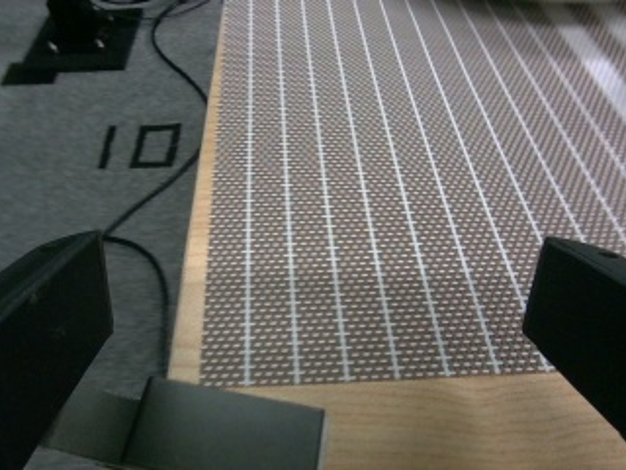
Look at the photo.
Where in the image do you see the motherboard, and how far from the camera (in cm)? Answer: I can't see the motherboard here.
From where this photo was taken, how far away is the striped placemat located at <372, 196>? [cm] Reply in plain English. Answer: 14.3 cm, roughly.
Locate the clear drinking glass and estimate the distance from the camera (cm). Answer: I can't see the clear drinking glass here.
